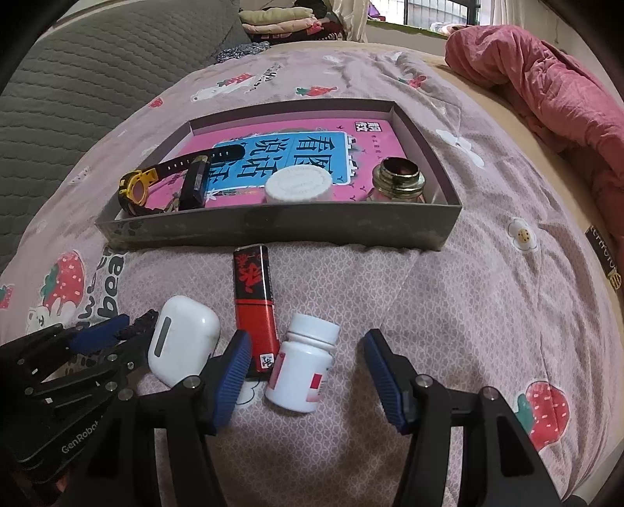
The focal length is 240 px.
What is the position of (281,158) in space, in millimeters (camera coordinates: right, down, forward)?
(-28, -113, 216)

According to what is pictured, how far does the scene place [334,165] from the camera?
0.202m

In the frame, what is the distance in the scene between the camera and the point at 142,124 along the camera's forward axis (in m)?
0.368

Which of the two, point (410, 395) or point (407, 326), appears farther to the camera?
point (407, 326)

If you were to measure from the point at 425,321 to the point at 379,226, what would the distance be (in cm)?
6.2

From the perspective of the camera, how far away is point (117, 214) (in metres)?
0.184

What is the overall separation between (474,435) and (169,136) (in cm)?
39.6

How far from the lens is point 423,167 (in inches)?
6.88

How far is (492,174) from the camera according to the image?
0.671ft

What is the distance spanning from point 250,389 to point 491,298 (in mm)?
157

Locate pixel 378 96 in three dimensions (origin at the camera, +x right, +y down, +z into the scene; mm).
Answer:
(116, -300, 313)

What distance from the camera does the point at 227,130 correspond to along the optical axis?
0.286 m

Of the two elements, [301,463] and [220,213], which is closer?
[301,463]

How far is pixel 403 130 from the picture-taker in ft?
0.722

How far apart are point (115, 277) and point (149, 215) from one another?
0.249 ft

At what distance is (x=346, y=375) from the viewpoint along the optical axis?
116 millimetres

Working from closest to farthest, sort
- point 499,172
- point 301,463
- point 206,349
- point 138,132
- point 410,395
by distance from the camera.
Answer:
point 410,395 → point 301,463 → point 206,349 → point 499,172 → point 138,132

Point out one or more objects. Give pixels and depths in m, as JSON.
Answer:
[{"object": "gray tray", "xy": [281, 228], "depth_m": 0.146}]
